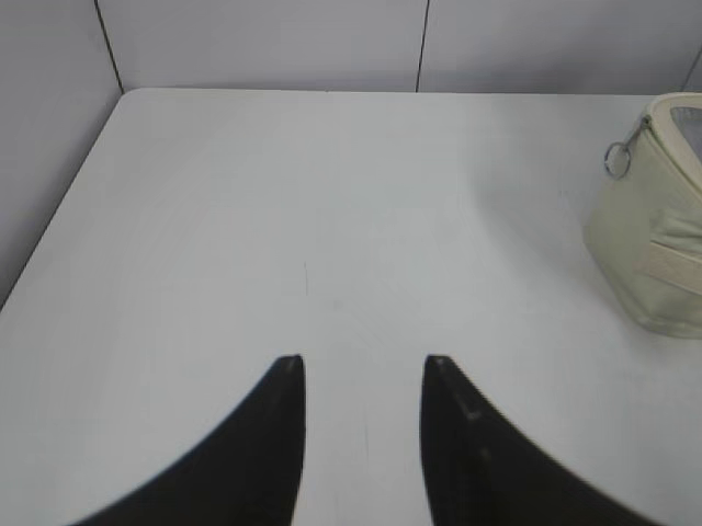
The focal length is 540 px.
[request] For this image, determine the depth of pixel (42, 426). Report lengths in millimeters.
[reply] The camera is 318 mm from pixel (42, 426).
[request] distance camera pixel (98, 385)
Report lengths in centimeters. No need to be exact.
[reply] Depth: 34 cm.
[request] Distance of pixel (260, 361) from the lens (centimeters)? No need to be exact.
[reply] Approximately 35 cm.
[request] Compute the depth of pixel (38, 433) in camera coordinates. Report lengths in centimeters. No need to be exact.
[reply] Somewhere near 31 cm.
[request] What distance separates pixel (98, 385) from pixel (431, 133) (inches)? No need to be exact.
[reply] They're about 15 in apart.
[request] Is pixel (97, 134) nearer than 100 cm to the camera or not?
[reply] yes
